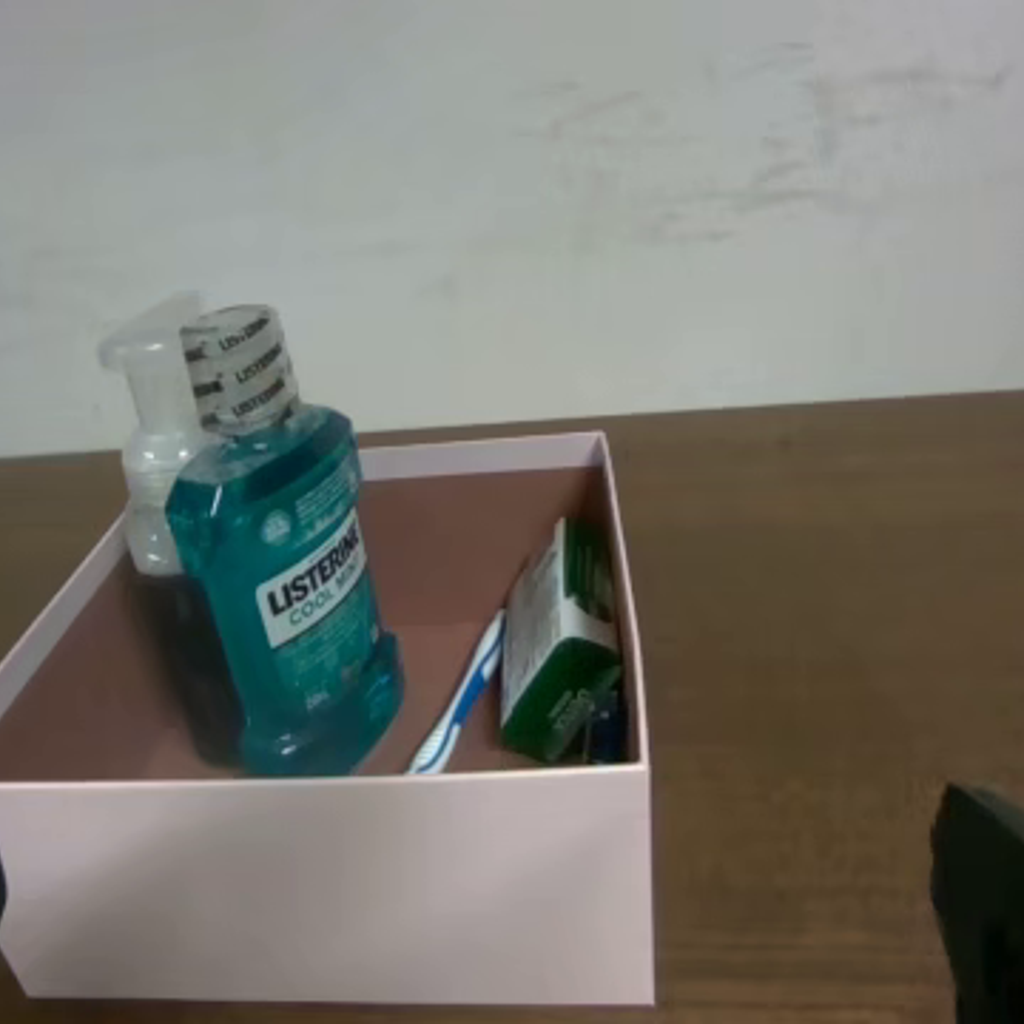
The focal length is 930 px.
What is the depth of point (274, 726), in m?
0.326
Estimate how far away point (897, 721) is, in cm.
34.2
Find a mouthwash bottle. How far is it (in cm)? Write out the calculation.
Position in the image: (268, 487)
Edge pixels: (183, 561), (359, 525)
Span in the image = √((359 − 183)² + (561 − 525)²) = 180 px
Actual span ≈ 6.1 cm
Distance from the camera = focal length × actual span ÷ span in the image = 930 × 6.1 ÷ 180 = 31.5 cm
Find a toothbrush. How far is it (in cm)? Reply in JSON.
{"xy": [445, 738], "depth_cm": 35.7}
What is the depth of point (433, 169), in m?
0.563
